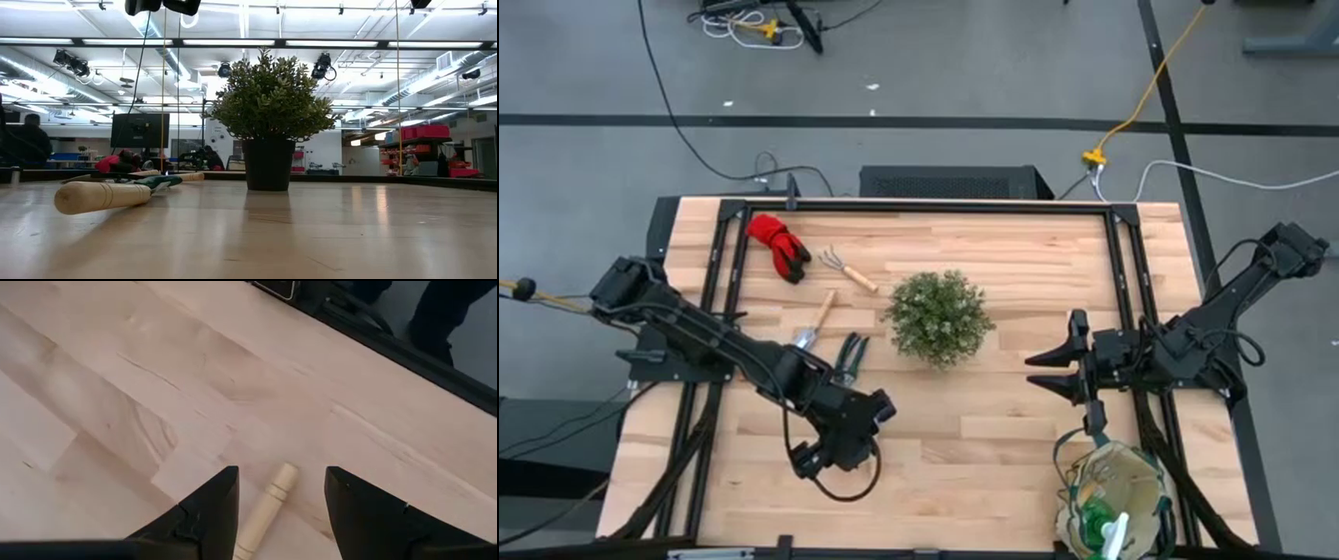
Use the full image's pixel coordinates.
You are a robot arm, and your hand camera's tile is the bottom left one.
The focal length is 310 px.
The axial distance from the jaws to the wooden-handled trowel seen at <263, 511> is 9.3 centimetres.
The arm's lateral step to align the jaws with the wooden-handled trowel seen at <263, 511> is 0.5 centimetres to the left.
